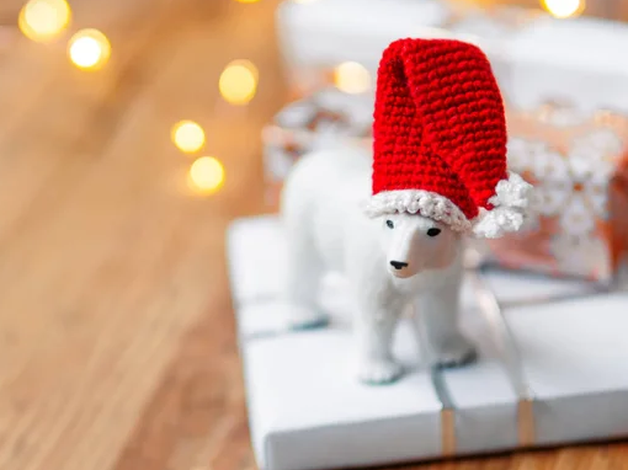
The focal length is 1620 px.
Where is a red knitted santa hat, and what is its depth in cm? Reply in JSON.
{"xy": [445, 140], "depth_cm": 48.4}
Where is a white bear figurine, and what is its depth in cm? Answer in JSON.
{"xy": [370, 262], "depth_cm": 52.6}
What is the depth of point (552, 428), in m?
0.541
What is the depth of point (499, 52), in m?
0.641
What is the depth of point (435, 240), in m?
0.498
